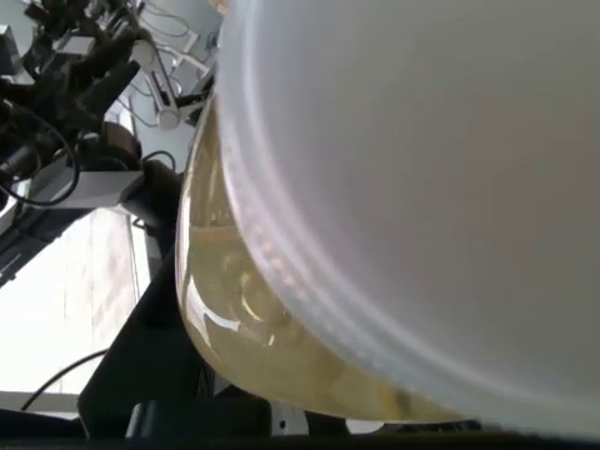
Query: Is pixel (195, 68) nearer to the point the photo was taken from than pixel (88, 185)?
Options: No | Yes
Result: No
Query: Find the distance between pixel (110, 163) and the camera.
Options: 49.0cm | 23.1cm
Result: 49.0cm
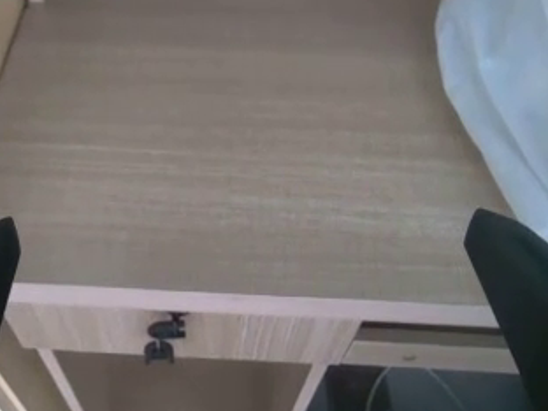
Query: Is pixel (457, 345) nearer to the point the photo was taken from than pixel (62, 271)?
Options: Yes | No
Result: No
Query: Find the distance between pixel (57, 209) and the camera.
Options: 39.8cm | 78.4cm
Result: 39.8cm
